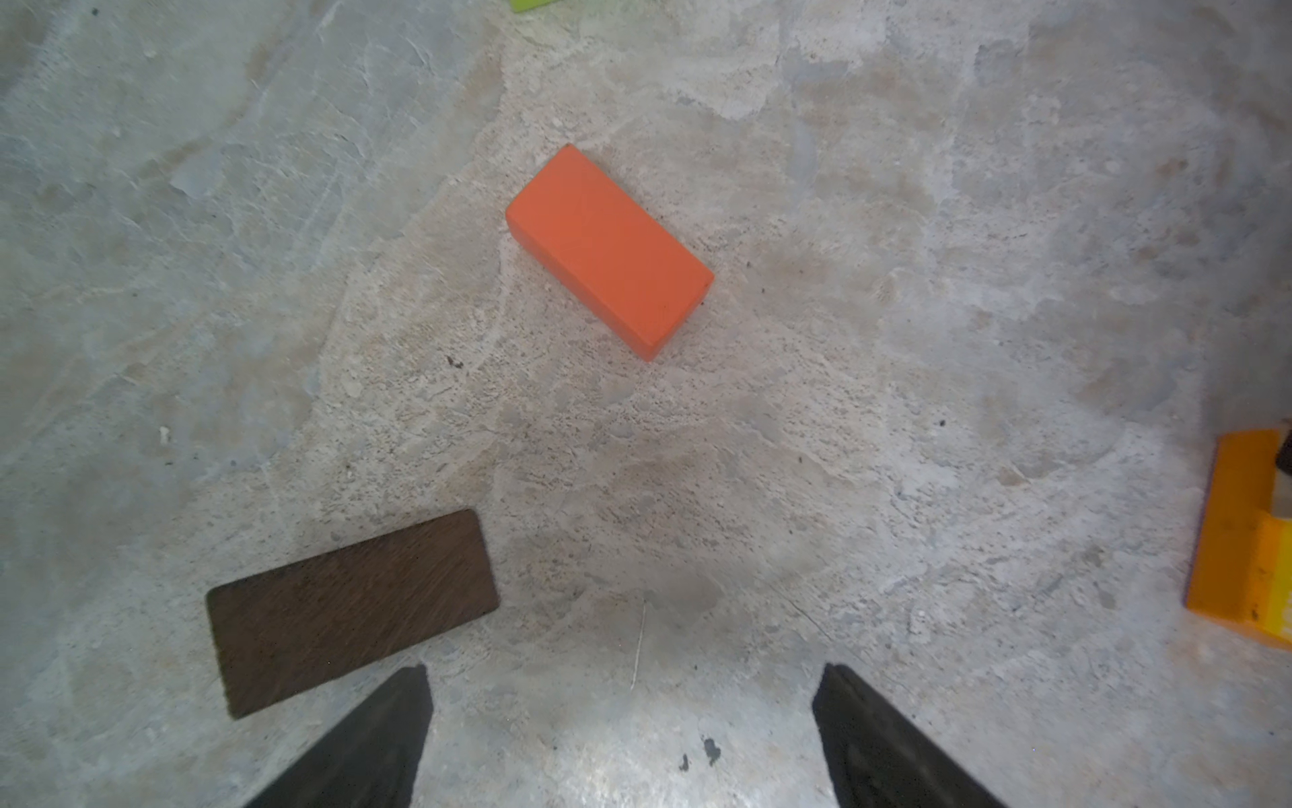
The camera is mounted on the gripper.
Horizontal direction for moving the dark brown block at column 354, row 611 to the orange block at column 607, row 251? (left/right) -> right
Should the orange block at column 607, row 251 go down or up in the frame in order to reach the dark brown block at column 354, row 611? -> down
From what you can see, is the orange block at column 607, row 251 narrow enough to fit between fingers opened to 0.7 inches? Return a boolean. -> false
